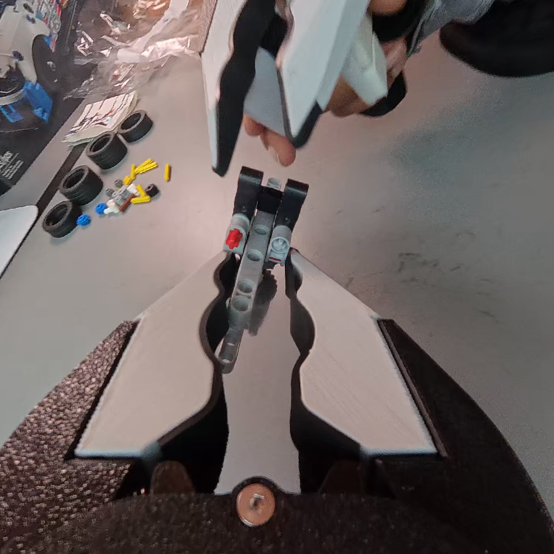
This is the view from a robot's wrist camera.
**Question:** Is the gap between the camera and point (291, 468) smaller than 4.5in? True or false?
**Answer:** false

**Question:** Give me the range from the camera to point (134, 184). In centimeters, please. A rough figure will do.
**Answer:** 37

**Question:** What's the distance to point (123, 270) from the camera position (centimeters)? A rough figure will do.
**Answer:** 30

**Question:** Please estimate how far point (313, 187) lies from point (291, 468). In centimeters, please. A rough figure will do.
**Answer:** 19

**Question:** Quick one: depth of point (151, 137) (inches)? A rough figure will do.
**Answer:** 16

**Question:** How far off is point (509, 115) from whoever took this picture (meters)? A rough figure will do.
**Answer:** 0.23

